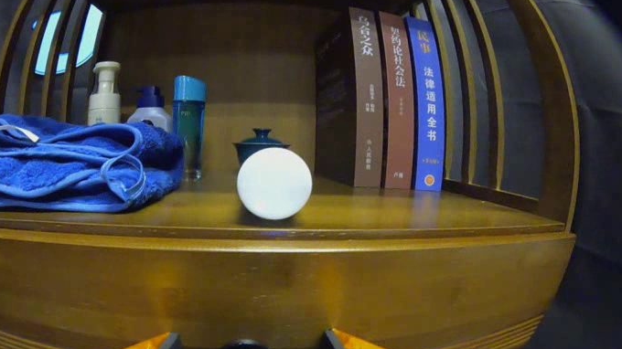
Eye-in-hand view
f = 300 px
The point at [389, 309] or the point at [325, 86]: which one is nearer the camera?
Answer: The point at [389, 309].
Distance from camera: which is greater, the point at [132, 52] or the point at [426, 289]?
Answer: The point at [132, 52].
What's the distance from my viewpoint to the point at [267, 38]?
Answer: 463mm.
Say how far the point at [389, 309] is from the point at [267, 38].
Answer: 488mm.
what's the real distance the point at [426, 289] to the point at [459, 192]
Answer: 229mm.
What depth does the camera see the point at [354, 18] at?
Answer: 318mm.
